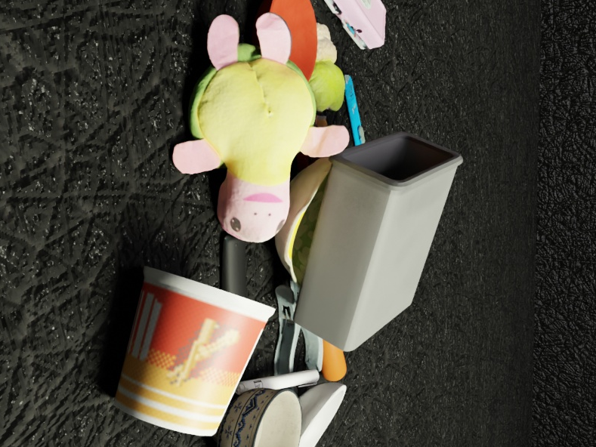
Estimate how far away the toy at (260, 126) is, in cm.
71.4
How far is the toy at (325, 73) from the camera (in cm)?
89.7
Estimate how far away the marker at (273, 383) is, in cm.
84.9
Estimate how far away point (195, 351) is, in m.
0.566
